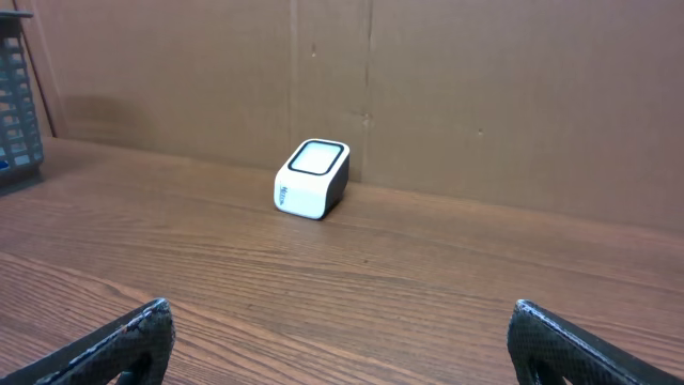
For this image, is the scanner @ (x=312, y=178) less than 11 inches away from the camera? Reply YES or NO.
NO

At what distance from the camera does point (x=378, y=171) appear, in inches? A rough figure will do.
~26 inches

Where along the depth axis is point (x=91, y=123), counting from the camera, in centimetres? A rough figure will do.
~87 centimetres

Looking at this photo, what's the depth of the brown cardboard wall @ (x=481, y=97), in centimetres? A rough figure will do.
~55 centimetres

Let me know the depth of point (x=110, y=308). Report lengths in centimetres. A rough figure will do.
~35 centimetres

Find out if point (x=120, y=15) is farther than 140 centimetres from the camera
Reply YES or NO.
NO

